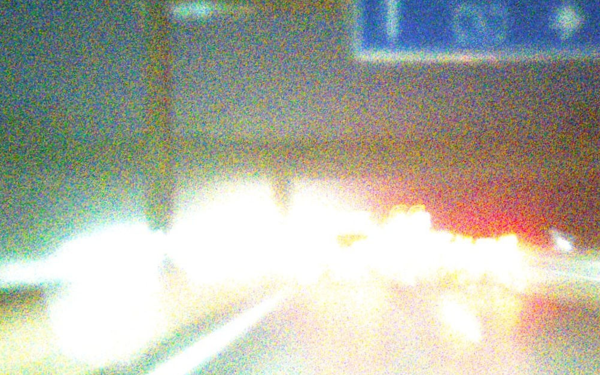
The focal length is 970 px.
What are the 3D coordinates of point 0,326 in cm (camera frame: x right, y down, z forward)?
(-261, 117, 869)

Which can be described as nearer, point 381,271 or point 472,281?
point 472,281

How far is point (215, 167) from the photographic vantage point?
5623 centimetres

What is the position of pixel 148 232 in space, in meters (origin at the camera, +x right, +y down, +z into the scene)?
(-3.23, 0.93, 21.05)

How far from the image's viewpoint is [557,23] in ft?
66.8

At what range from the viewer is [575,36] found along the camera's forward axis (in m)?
20.4

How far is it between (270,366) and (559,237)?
55286mm

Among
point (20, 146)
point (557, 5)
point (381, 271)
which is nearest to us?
point (557, 5)

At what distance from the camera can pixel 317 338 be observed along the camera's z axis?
14168 millimetres

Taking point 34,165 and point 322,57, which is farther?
point 34,165

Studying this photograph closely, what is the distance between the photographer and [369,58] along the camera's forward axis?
68.0ft

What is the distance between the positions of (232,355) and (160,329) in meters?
2.18

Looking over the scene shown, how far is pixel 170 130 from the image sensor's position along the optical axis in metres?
21.1

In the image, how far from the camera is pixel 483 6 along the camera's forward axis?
20.5 meters

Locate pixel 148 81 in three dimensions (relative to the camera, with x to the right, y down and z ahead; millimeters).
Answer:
(-3226, -2161, 21271)

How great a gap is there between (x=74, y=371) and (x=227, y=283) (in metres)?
12.6

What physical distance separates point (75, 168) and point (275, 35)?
38.1 metres

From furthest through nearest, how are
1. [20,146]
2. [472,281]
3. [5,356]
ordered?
[20,146], [472,281], [5,356]

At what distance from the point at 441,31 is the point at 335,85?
8.25 ft

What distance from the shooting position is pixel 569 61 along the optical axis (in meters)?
20.3

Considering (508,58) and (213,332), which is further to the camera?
(508,58)

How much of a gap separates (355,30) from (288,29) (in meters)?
1.43

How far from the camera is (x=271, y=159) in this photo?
5622 centimetres
